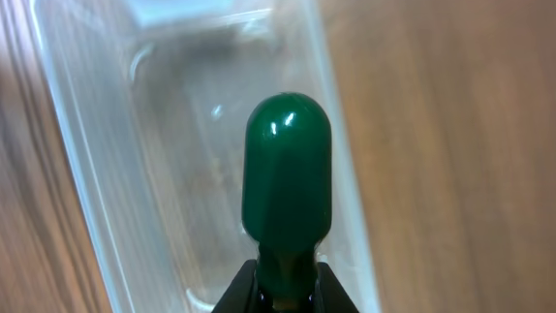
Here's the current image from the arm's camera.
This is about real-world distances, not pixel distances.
[INFO] distance from the spot at pixel (521, 165) to the spot at pixel (145, 264): 40.7 centimetres
[INFO] distance from the spot at pixel (437, 242) to the spot at pixel (104, 198): 34.3 centimetres
[INFO] distance from the spot at pixel (473, 201) to the spot at pixel (15, 76): 47.0 centimetres
[INFO] the spot at pixel (473, 201) depth (from camera): 33.0 centimetres
[INFO] the spot at pixel (145, 264) camera depth: 31.1 centimetres
[INFO] camera range to the spot at pixel (521, 165): 33.1 centimetres
[INFO] the spot at pixel (437, 242) depth (from camera): 32.9 centimetres
[INFO] the spot at pixel (104, 198) distance from viewpoint: 30.5 centimetres
